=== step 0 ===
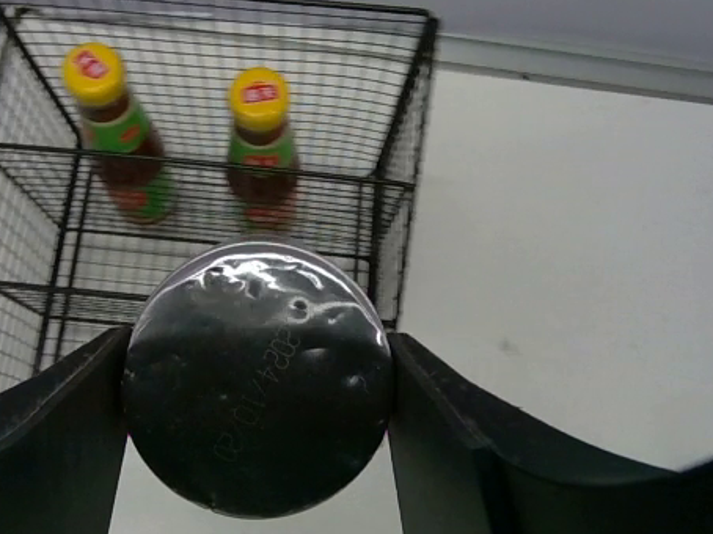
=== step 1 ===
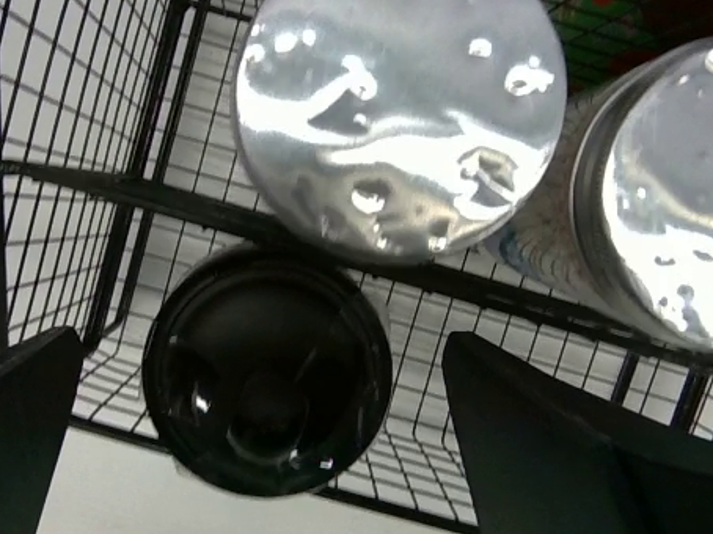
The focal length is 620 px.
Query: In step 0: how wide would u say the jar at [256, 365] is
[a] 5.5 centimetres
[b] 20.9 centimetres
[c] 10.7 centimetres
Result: [a]
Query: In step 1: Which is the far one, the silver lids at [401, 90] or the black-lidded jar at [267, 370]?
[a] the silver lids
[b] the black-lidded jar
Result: [b]
